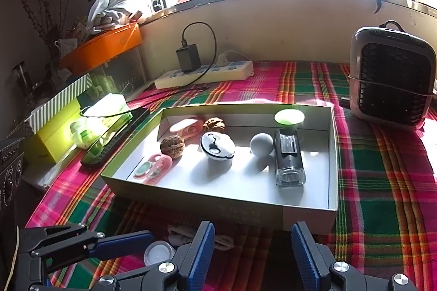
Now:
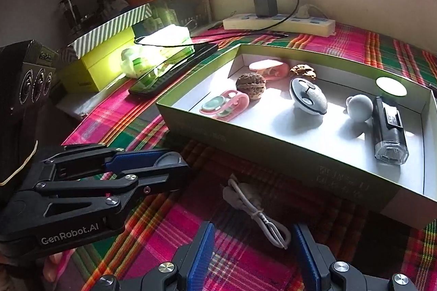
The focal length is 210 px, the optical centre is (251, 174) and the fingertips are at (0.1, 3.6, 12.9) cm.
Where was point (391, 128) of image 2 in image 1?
[286, 156]
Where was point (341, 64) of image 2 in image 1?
[245, 109]
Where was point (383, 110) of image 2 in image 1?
[279, 142]
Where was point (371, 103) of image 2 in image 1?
[270, 138]
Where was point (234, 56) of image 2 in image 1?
[159, 121]
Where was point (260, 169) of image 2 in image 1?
[183, 216]
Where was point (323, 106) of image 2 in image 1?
[229, 151]
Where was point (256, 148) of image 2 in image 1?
[177, 201]
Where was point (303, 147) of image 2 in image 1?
[208, 195]
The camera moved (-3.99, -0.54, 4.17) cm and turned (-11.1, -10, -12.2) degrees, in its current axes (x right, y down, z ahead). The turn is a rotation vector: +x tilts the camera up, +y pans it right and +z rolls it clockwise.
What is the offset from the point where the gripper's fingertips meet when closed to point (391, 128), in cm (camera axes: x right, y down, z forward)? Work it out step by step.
Match in image 1: (286, 156)
Lens distortion: too large to triangulate
Depth ≈ 13.6 cm
Right of the camera ≈ 11.1 cm
Down from the camera ≈ -3.6 cm
Offset = (right, down, depth) - fingertips = (11.1, -3.6, 13.6) - (0.1, 3.6, 12.9) = (11.0, -7.2, 0.7) cm
Between the fingers? no
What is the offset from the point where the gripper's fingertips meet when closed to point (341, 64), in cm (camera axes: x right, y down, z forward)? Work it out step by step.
Match in image 1: (245, 109)
Lens distortion: too large to triangulate
Depth ≈ 19.1 cm
Right of the camera ≈ 9.8 cm
Down from the camera ≈ -11.9 cm
Offset = (right, down, depth) - fingertips = (9.8, -11.9, 19.1) - (0.1, 3.6, 12.9) = (9.7, -15.5, 6.2) cm
Between the fingers? no
